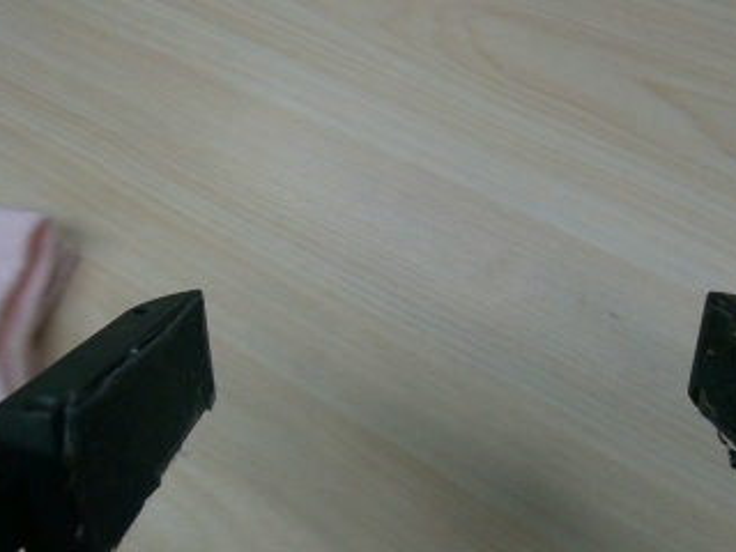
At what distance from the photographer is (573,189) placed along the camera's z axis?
158 millimetres

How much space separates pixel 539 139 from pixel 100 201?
0.153 m

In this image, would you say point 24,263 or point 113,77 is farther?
point 113,77

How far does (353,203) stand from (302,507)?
9.2 cm

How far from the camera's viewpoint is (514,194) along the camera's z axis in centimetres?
16.0

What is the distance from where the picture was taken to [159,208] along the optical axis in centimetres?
17.5

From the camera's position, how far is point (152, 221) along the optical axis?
0.569 feet

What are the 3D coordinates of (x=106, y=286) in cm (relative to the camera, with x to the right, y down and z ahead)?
(-8.3, 0.3, 16.6)

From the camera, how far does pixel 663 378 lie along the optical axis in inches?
5.21

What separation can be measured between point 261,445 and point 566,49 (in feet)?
0.563

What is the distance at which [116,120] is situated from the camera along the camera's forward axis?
193 millimetres

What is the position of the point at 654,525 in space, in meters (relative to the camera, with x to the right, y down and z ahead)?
(0.072, 0.063, 0.120)

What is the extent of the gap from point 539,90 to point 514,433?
119mm

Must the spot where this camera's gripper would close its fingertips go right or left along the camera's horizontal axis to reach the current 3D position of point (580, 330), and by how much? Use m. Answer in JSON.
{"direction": "right", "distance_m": 0.044}

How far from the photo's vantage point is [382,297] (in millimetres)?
152

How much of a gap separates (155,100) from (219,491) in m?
0.143

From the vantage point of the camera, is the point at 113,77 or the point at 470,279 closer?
the point at 470,279

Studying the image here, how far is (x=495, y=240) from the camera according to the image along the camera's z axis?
0.508ft

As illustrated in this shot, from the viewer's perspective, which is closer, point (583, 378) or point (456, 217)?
point (583, 378)

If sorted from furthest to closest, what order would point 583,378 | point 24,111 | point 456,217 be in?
point 24,111, point 456,217, point 583,378

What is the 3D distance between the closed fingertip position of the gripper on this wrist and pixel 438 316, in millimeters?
37

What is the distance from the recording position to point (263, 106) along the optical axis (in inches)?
7.36

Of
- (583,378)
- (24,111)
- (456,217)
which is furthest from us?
(24,111)

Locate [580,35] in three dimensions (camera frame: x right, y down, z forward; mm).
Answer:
(80, -91, 182)

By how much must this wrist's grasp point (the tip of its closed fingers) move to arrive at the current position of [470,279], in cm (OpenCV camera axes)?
(1.4, -0.5, 3.9)

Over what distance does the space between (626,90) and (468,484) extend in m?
0.143

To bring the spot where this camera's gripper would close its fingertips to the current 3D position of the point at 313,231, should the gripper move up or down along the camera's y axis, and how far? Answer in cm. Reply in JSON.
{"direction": "up", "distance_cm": 2.1}
